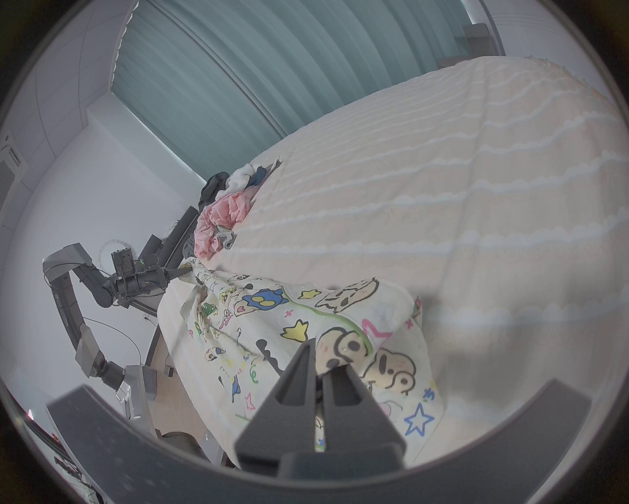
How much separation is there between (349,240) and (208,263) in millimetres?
543

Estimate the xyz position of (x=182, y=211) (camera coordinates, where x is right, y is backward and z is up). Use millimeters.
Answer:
(-1920, -2064, 593)

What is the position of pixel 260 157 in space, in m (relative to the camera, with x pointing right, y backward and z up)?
(-0.423, -1.206, 0.747)

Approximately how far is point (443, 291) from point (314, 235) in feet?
0.684

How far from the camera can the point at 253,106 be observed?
117.3cm

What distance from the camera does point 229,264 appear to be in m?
0.436

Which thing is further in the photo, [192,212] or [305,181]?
[192,212]

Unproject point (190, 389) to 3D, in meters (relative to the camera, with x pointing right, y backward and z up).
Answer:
(-0.276, -0.259, -0.304)

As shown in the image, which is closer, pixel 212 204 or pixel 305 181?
pixel 305 181

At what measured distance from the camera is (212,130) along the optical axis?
1.449 metres

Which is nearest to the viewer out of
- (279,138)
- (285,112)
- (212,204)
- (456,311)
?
(456,311)

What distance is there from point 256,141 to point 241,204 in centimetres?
140.1

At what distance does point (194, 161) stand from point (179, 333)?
246.7cm

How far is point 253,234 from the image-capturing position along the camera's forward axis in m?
0.440

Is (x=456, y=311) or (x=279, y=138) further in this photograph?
(x=279, y=138)

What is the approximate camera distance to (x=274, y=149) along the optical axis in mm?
1087

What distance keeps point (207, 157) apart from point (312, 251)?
7.927 ft

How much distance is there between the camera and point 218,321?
29.2 cm

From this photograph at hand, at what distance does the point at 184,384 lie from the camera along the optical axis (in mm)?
279

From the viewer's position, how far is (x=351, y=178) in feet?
1.058

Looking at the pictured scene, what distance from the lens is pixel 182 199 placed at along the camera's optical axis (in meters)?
2.020

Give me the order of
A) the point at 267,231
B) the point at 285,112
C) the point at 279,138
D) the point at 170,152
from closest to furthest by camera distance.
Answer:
the point at 267,231, the point at 285,112, the point at 279,138, the point at 170,152

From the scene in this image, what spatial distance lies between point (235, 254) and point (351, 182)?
34.9cm
